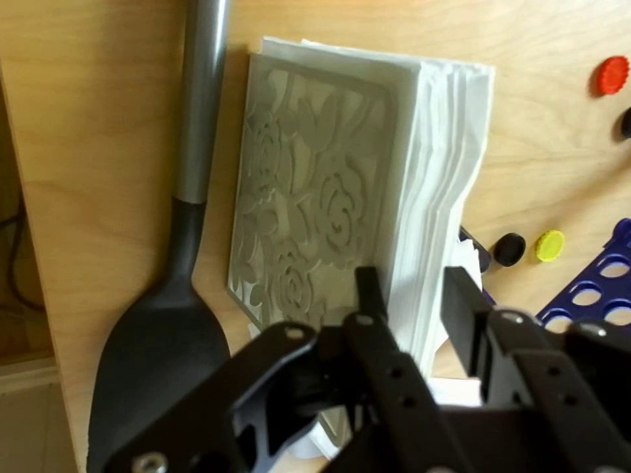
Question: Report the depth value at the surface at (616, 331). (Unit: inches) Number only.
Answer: 4.6

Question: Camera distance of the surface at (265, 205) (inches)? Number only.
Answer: 10.5

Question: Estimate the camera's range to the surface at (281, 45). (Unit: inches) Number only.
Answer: 9.7

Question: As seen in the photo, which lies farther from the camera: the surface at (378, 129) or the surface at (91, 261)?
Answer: surface at (91, 261)

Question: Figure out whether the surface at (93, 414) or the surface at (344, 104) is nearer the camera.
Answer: surface at (344, 104)

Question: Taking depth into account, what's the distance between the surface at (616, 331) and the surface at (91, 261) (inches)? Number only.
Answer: 10.7

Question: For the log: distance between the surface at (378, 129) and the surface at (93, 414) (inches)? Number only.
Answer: 10.1

